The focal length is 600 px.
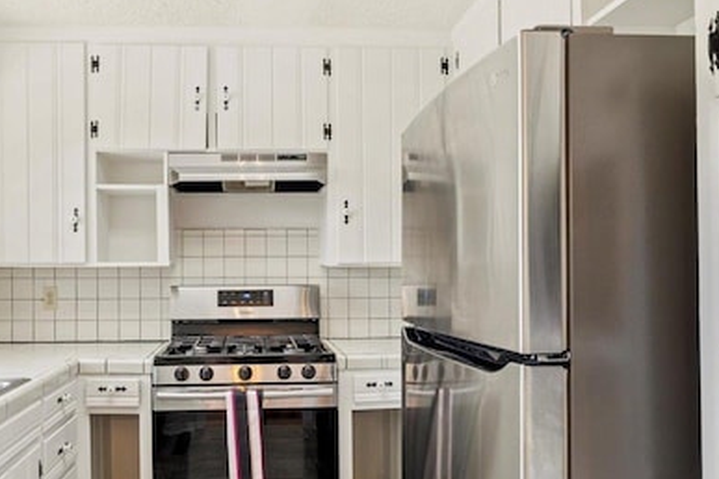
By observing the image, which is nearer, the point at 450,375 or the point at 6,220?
the point at 450,375

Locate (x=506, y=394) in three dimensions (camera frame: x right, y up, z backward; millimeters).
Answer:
(269, -291, -1146)

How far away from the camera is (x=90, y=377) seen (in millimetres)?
2468

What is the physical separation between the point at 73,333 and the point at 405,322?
202 cm

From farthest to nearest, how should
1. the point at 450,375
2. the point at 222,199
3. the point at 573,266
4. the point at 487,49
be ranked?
the point at 222,199, the point at 487,49, the point at 450,375, the point at 573,266

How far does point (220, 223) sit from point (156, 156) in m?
0.46

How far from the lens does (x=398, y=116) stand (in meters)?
3.04

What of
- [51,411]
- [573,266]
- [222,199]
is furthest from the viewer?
[222,199]

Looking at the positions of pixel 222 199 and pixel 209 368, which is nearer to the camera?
pixel 209 368

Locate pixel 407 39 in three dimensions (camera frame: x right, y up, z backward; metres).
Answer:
(0.22, 0.97, -3.08)

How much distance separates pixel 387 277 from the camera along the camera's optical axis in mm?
3265

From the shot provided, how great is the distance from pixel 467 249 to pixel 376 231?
5.56 feet

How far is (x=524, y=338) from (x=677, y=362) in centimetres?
28

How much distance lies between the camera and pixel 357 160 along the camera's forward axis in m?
2.99

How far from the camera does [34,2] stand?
2552mm

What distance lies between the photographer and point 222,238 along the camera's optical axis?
3113 mm

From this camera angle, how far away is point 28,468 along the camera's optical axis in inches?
73.4

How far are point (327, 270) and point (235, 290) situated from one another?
1.66ft

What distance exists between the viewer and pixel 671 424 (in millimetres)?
1140

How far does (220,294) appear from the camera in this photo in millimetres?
3034

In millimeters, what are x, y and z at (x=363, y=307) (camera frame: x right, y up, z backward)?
(12, -366, -3227)

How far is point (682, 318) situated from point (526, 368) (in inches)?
11.6

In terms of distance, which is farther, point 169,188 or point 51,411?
point 169,188
